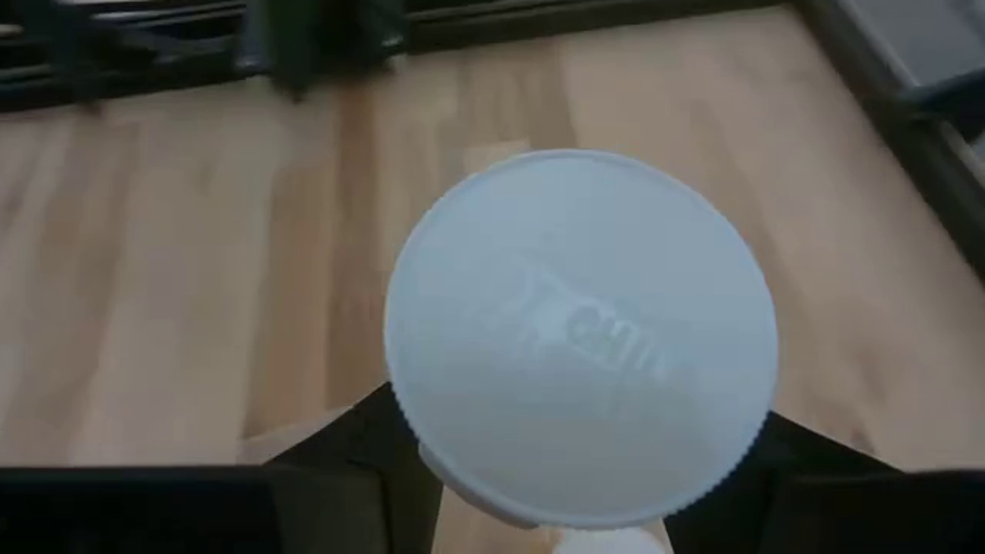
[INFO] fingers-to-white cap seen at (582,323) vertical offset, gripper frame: Up by 29 mm.
